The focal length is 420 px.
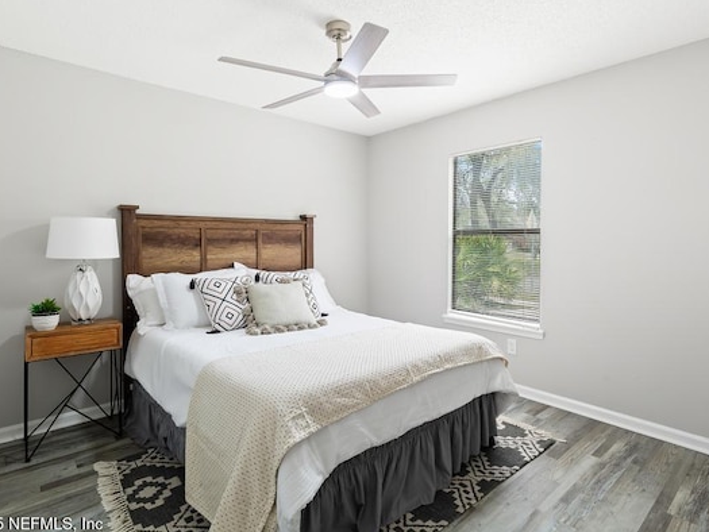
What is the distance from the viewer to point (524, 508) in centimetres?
199

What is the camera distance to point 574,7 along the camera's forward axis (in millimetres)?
2082

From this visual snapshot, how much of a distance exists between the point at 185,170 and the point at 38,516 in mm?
2413

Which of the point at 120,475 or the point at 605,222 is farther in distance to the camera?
the point at 605,222

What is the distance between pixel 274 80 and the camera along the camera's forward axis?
3.15 meters

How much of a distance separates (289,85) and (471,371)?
97.0 inches

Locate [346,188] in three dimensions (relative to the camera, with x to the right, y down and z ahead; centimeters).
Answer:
(-8, -85, 461)

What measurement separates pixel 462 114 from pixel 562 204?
1.28 meters

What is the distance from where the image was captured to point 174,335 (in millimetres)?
2720

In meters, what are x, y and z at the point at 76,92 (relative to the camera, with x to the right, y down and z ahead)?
(-1.90, -1.20, 3.03)

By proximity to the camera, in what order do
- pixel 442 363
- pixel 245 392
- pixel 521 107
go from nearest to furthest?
pixel 245 392, pixel 442 363, pixel 521 107

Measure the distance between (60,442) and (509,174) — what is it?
149 inches

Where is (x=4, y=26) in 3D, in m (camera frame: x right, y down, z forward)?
(-1.97, -1.36, 2.52)

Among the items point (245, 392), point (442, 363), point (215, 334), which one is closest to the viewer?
point (245, 392)

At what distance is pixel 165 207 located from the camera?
3.44m

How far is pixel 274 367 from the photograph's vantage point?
6.47 ft

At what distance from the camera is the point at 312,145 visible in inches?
169

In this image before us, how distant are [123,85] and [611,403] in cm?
420

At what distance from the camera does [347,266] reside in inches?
183

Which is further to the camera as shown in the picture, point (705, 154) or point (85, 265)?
point (85, 265)

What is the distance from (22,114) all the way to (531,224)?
3.69m

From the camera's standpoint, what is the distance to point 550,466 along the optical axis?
7.69ft

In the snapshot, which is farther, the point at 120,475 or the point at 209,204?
the point at 209,204
